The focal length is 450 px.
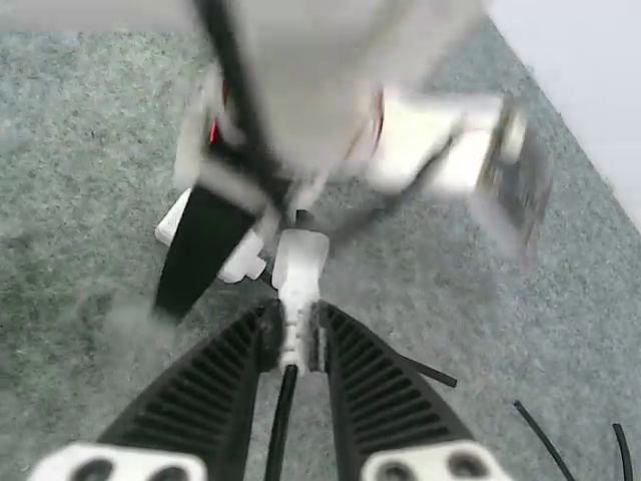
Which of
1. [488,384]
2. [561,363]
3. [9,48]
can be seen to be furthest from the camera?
[561,363]

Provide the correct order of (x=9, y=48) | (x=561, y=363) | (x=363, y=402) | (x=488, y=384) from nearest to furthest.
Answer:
(x=363, y=402), (x=9, y=48), (x=488, y=384), (x=561, y=363)

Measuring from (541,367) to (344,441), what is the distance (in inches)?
10.72

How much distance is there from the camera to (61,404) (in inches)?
8.05

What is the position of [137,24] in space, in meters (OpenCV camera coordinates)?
(-0.114, -0.129, 0.269)

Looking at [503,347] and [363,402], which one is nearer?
[363,402]

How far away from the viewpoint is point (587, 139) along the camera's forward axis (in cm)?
39.1

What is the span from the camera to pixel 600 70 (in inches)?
14.18

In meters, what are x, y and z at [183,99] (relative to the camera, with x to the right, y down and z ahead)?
(-0.086, -0.083, 0.267)

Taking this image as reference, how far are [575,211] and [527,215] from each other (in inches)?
10.24

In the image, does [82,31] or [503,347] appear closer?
[82,31]

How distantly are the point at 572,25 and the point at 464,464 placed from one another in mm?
391

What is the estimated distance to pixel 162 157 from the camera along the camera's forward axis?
253mm

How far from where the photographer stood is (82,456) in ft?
0.231

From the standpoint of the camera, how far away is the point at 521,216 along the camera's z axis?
146 mm

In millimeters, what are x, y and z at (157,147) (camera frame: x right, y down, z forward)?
(-96, -52, 253)

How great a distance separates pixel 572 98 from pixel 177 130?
324 mm

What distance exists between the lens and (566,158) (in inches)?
15.10

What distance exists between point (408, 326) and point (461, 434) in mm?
202

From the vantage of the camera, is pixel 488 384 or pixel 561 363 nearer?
pixel 488 384

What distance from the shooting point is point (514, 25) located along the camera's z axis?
1.284 feet

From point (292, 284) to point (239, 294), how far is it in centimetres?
11.4

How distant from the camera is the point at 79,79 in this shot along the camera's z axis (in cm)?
24.8
